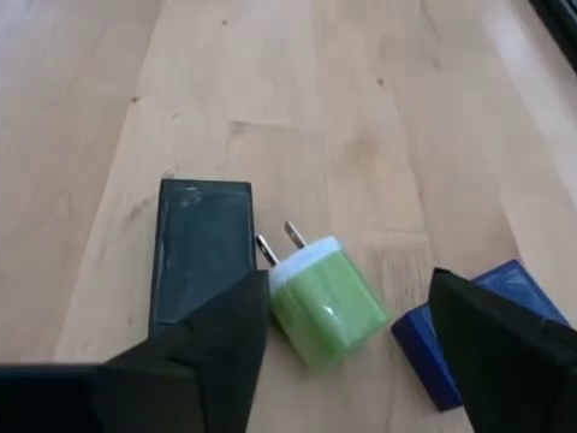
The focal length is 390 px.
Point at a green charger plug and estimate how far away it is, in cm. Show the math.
Pixel: (327, 300)
Edges: (275, 317), (354, 264)
Size in pixels = sqrt((354 - 275)^2 + (317 - 264)^2) = 95 px
True size ≈ 3.3 cm
Depth = focal length * true size / size in pixels = 390 * 3.3 / 95 = 13.5 cm
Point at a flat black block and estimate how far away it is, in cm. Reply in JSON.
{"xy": [203, 250], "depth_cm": 13.3}
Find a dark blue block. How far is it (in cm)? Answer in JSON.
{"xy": [516, 285], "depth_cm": 15.1}
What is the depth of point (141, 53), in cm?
20.3
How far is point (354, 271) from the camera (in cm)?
13.6
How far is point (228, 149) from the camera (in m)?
0.180
